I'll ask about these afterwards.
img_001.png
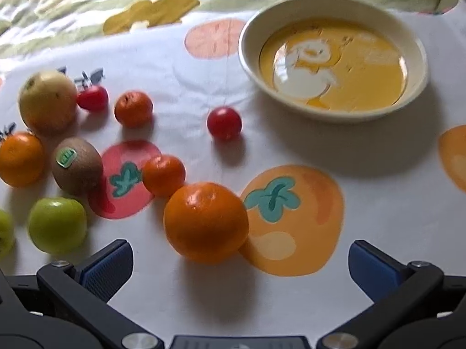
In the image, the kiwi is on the left.
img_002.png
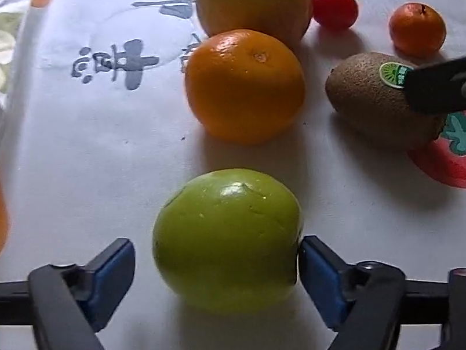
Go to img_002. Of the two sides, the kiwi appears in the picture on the right.
